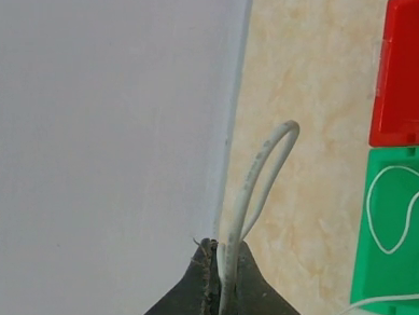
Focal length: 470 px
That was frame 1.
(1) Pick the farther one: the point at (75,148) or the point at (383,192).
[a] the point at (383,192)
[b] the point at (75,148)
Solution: b
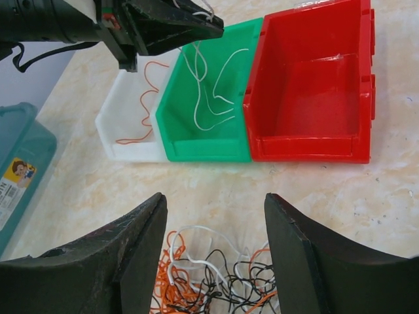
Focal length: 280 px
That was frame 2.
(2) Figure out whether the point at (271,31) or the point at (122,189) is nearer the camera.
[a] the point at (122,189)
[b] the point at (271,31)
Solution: b
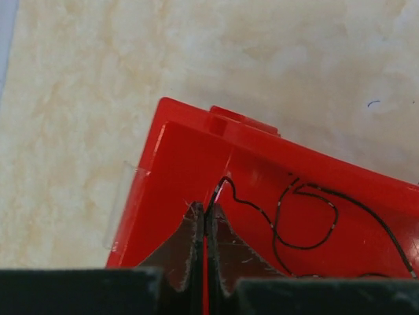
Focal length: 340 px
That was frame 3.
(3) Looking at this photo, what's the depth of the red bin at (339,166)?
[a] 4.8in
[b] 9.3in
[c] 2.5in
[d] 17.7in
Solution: a
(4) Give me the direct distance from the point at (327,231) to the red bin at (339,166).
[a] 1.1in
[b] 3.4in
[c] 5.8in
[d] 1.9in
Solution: b
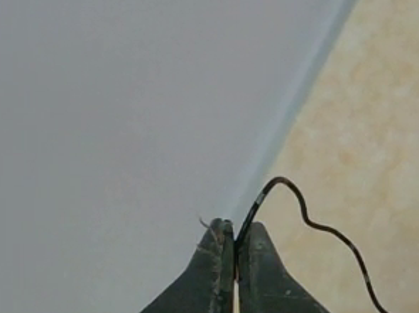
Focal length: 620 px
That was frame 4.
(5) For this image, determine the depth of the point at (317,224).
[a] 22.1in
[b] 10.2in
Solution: a
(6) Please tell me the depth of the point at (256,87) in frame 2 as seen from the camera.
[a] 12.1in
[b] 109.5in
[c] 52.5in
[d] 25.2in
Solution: a
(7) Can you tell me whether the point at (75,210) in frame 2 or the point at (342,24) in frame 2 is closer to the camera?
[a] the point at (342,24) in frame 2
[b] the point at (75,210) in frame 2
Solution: a
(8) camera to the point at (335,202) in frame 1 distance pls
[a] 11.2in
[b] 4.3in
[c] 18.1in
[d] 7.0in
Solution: c
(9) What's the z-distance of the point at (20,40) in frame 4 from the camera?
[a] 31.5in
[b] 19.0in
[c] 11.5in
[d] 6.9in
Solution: b
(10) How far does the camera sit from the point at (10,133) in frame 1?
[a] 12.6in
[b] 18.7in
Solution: b
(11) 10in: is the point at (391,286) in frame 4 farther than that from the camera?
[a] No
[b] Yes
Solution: b
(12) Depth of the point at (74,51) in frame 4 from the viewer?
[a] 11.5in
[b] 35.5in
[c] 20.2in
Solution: c
